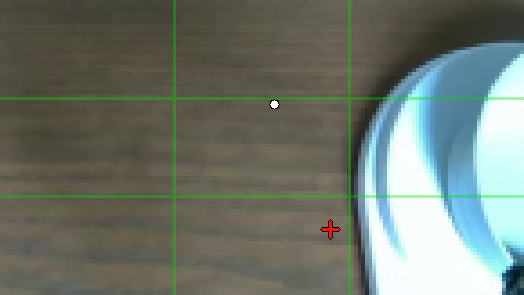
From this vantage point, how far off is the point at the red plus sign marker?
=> Approx. 0.319 m
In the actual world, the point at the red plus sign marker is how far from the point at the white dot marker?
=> Approx. 0.066 m
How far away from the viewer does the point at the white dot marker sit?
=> Approx. 0.326 m
